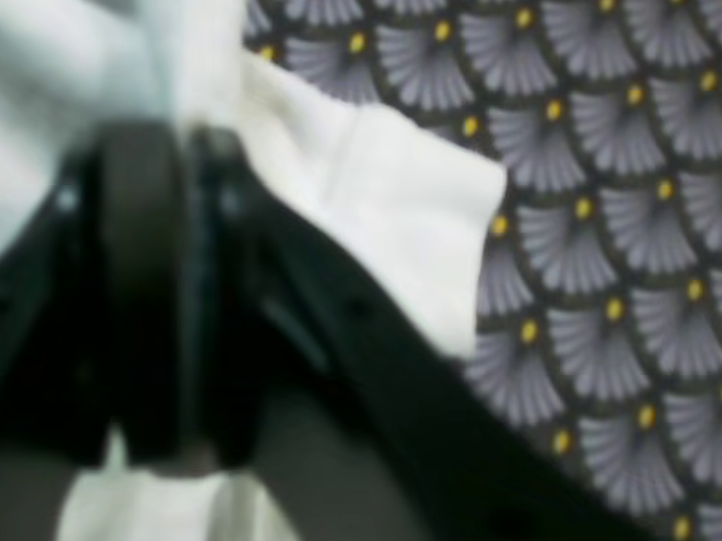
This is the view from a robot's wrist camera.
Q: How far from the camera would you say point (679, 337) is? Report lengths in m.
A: 0.248 m.
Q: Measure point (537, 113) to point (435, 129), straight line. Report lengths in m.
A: 0.032 m.
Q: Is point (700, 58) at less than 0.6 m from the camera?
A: Yes.
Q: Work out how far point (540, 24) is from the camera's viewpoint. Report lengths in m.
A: 0.248 m.
